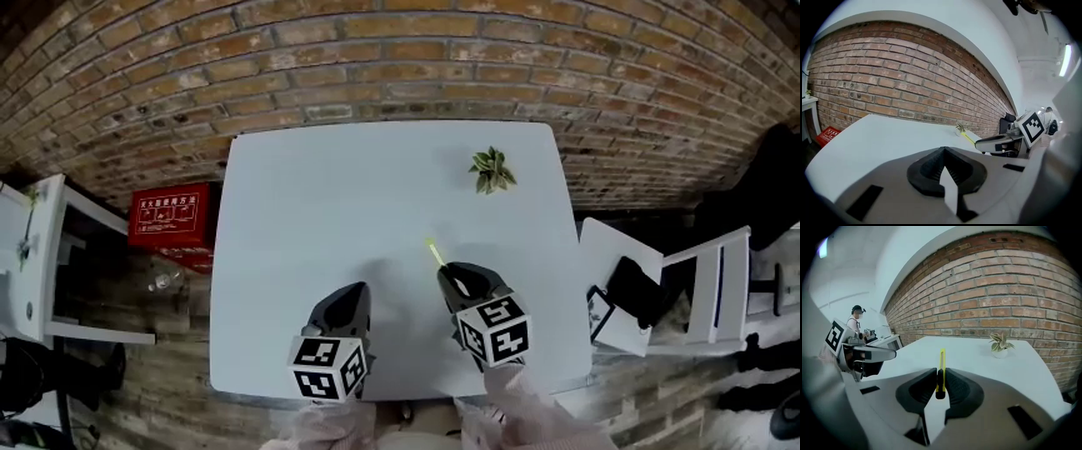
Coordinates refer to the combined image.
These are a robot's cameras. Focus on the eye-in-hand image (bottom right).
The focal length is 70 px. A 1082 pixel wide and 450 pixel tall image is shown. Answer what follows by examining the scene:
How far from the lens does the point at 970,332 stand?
41.0 cm

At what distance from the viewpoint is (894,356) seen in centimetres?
14.8

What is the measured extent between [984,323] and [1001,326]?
9.7 centimetres

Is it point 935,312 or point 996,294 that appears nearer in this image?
point 996,294

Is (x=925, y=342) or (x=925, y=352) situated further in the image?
(x=925, y=342)

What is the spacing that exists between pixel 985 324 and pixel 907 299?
80.3 centimetres

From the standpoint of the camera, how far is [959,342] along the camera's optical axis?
39.7 cm

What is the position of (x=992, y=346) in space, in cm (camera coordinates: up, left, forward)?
(-3.1, -16.7, 19.1)

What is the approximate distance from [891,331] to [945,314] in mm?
1647

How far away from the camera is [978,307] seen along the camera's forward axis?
32.9 centimetres

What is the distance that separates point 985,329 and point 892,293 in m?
1.218

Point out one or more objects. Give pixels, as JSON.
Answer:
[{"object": "utility knife", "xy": [941, 366]}]

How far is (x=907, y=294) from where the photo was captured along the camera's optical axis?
0.628 metres

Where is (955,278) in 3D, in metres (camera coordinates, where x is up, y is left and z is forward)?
(0.369, -0.080, 0.327)

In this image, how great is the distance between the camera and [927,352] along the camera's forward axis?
13.78 inches

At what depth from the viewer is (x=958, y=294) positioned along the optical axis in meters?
0.364

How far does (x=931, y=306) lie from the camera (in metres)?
0.508

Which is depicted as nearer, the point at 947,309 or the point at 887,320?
the point at 947,309
